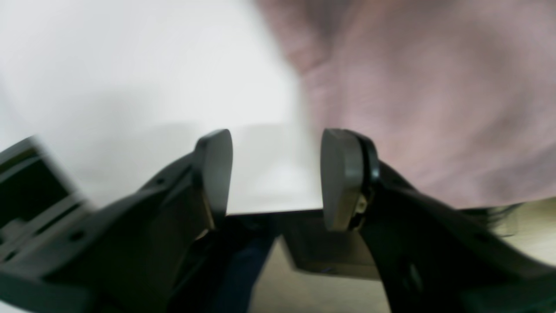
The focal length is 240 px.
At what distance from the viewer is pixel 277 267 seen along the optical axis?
1506 millimetres

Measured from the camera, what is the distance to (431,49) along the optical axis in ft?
0.34

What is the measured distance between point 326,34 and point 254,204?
5.49 inches

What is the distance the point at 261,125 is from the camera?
15.8 centimetres

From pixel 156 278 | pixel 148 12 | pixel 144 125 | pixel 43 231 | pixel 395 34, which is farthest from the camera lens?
pixel 43 231

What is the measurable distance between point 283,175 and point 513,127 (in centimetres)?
12.8

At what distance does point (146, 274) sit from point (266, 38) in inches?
4.72

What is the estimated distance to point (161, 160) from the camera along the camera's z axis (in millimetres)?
219

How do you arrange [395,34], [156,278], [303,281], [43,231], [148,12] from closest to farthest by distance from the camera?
[156,278], [395,34], [148,12], [43,231], [303,281]

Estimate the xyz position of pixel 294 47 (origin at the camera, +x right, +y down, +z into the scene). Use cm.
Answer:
(0.6, -5.9, 12.5)

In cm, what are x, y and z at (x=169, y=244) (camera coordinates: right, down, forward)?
(-3.6, 2.7, 7.4)

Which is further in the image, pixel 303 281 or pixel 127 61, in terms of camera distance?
pixel 303 281

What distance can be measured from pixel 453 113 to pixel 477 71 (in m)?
0.02

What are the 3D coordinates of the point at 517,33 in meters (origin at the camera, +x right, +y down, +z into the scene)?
(0.094, -0.050, 0.093)

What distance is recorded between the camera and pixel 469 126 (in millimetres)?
116

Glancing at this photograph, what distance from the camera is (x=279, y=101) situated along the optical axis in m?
0.14

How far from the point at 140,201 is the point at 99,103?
198 millimetres

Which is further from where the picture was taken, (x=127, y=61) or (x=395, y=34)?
(x=127, y=61)

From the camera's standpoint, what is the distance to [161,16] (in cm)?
14.5

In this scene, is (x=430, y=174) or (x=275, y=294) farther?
(x=275, y=294)

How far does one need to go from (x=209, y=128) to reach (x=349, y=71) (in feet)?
0.35

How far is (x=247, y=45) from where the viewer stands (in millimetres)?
135

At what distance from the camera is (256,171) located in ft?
0.60
